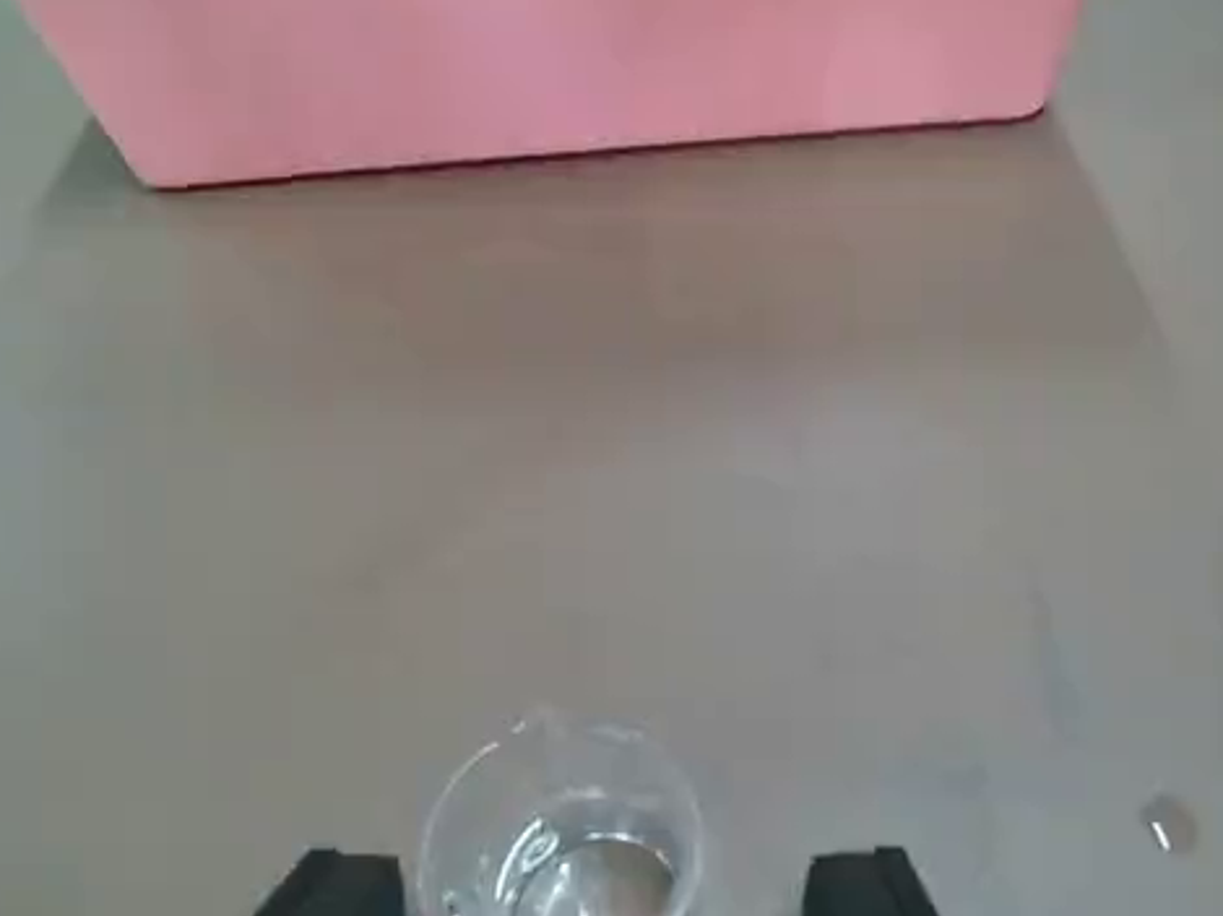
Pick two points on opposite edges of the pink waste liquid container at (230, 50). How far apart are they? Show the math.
True span ≈ 29.5 cm
Opposite edges: (58, 57), (1060, 57)
Span in pixels = 1060 - 58 = 1002 px
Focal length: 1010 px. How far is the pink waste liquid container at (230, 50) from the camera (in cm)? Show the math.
Depth = focal length × true span / span in pixels = 1010 × 29.5 / 1002 = 29.7 cm
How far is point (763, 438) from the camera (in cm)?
24.3
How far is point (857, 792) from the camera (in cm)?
18.6
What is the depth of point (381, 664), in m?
0.21
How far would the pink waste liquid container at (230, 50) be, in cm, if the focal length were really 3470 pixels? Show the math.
Depth = focal length × true span / span in pixels = 3470 × 29.5 / 1002 = 102.2 cm
